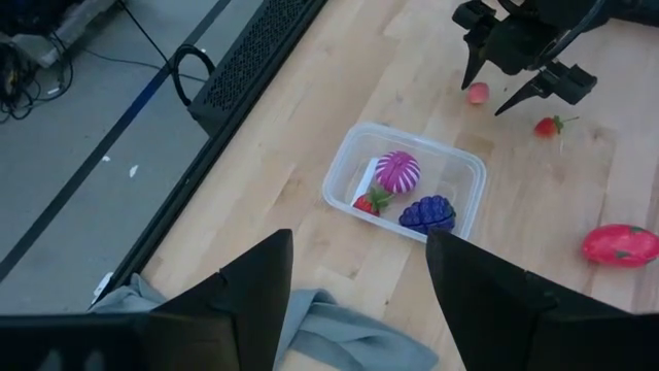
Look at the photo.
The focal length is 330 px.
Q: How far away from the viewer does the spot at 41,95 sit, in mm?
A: From where the picture was taken, the spot at 41,95 is about 1753 millimetres away.
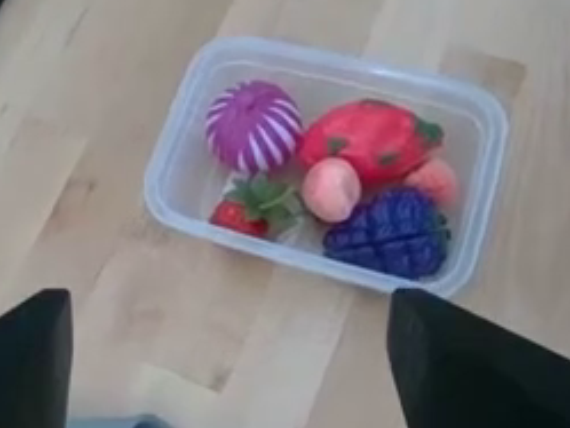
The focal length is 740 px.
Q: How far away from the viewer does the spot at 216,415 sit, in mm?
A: From where the picture was taken, the spot at 216,415 is about 399 millimetres away.
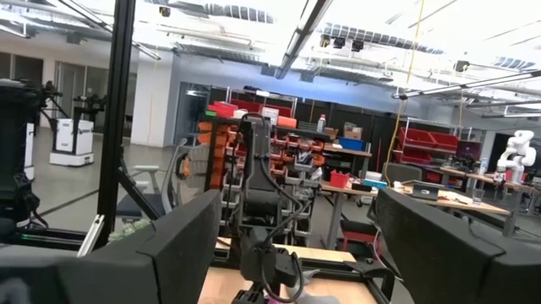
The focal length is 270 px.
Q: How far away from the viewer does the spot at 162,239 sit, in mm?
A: From where the picture was taken, the spot at 162,239 is about 66 millimetres away.
